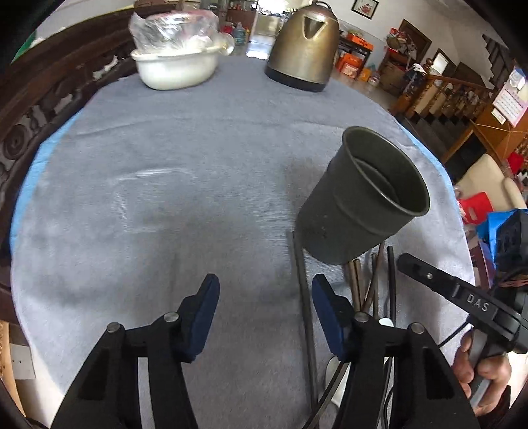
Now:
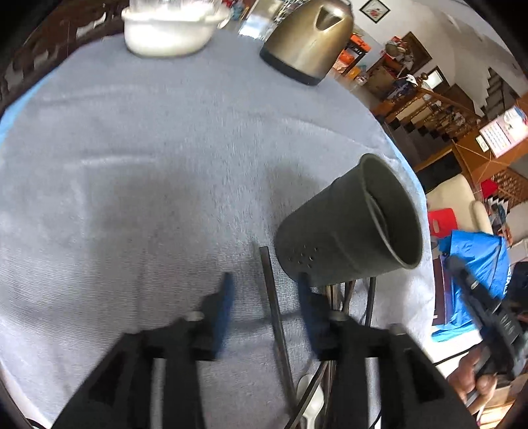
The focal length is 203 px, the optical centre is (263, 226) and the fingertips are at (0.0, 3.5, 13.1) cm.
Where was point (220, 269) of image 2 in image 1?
[246, 251]
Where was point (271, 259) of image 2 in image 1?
[294, 240]
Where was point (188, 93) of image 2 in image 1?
[205, 114]
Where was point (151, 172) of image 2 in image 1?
[181, 179]
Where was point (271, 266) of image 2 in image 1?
[294, 247]
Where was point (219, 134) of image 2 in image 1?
[237, 143]
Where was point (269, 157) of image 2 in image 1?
[284, 157]
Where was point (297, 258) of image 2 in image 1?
[315, 236]
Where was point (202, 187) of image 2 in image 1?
[226, 187]
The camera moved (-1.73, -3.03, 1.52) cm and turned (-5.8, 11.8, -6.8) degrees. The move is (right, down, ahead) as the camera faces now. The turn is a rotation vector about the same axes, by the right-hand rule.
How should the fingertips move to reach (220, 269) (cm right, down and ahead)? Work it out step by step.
Match in image 1: (246, 251)
Lens distortion: small
Without the rotation = (246, 251) rotated by (5.8, -11.8, 6.8) degrees = (201, 226)
Disparity in y = 226 - 269 = -43 px
Pixels from centre = 226 - 226 = 0 px
Depth = (focal length * move down - pixels from centre * move ahead) / disparity = (203 * (-3.03) - 0 * 1.52) / (-43) = (-615.09 - 0) / (-43) = -615.09 / (-43) = 14.3 cm
Right of the camera = (x - centre x) * depth / focal length = (220 - 263) * 14.3 / 203 = -3.0 cm
Down from the camera = (y - centre y) * depth / focal length = (269 - 226) * 14.3 / 203 = 3.0 cm
From the fingertips = (right, down, depth) - fingertips = (-3.0, 3.0, 14.3) - (0.0, 3.5, 13.1) = (-3.0, -0.5, 1.2) cm
Would closing now pinch that exact spot? maybe
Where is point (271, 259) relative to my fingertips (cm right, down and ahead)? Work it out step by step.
Match in image 1: (294, 240)
Lens distortion: small
Without the rotation = (294, 240) rotated by (5.8, -11.8, 6.8) degrees = (251, 220)
Disparity in y = 220 - 259 = -39 px
Pixels from centre = 220 - 226 = -6 px
Depth = (focal length * move down - pixels from centre * move ahead) / disparity = (203 * (-3.03) - (-6) * 1.52) / (-39) = (-615.09 - (-9.12)) / (-39) = -605.97 / (-39) = 15.5 cm
Right of the camera = (x - centre x) * depth / focal length = (271 - 263) * 15.5 / 203 = 0.6 cm
Down from the camera = (y - centre y) * depth / focal length = (259 - 226) * 15.5 / 203 = 2.5 cm
From the fingertips = (right, down, depth) - fingertips = (0.6, 2.5, 15.5) - (0.0, 3.5, 13.1) = (0.6, -1.0, 2.4) cm
Would closing now pinch that exact spot? no
